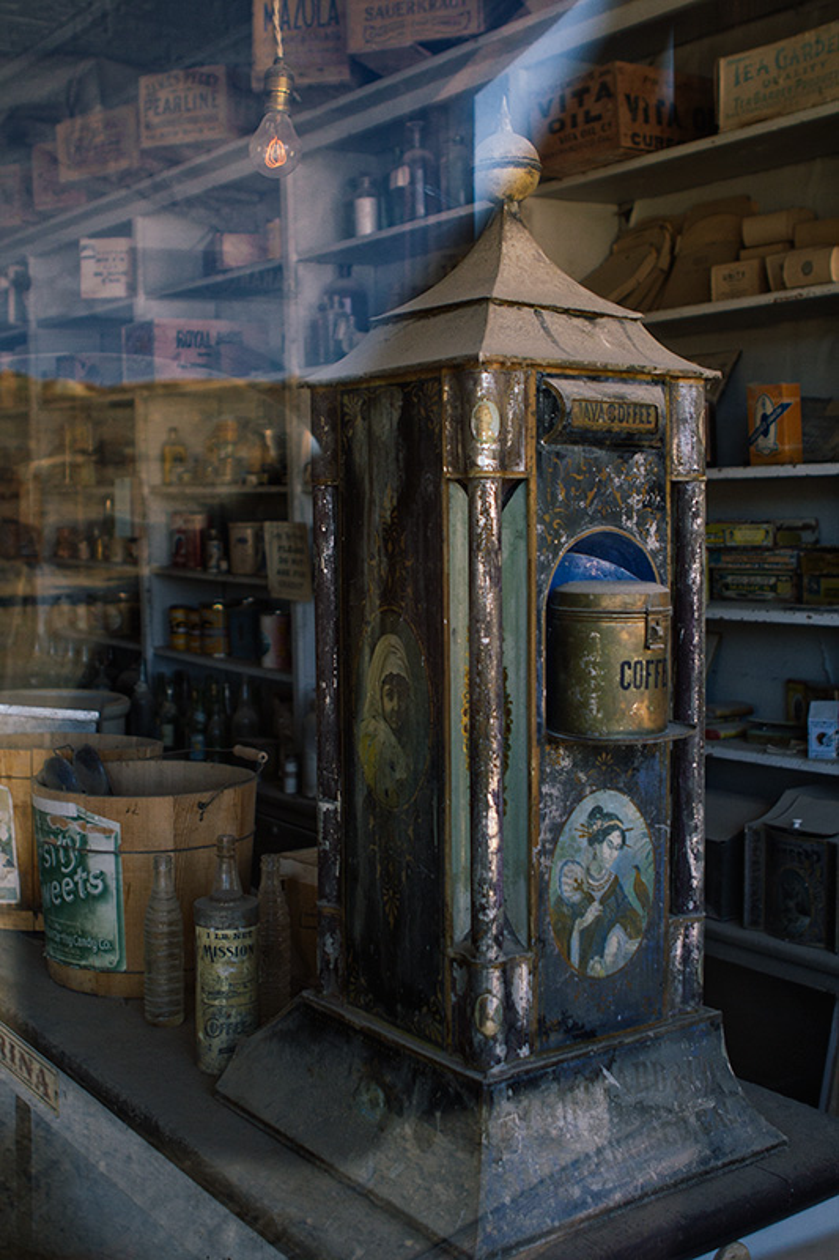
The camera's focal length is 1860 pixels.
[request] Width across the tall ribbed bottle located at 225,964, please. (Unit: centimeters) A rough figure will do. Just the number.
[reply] 6
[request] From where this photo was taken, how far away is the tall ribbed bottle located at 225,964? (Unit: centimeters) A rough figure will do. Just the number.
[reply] 198
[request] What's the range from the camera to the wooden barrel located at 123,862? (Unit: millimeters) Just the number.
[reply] 2137
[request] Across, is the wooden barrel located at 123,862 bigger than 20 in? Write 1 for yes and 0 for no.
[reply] 0
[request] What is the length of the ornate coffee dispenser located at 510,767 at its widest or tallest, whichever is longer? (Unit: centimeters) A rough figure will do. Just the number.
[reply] 108
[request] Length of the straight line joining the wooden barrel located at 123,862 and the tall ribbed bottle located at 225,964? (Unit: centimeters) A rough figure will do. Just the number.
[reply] 22
